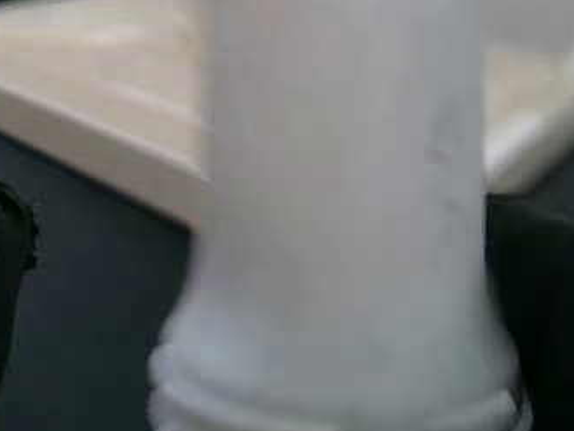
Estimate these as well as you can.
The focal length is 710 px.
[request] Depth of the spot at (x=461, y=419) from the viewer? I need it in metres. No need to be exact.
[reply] 0.08 metres from the camera.
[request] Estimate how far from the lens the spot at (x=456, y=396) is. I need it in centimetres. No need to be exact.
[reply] Looks like 8 centimetres.
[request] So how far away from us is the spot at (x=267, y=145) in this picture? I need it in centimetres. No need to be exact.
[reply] The depth is 8 centimetres.
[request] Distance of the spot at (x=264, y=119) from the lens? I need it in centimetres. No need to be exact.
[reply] Its depth is about 8 centimetres.
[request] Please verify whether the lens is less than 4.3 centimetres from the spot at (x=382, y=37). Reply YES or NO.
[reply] NO
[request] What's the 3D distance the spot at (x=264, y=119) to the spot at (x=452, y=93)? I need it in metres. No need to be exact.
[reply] Estimated: 0.02 metres.
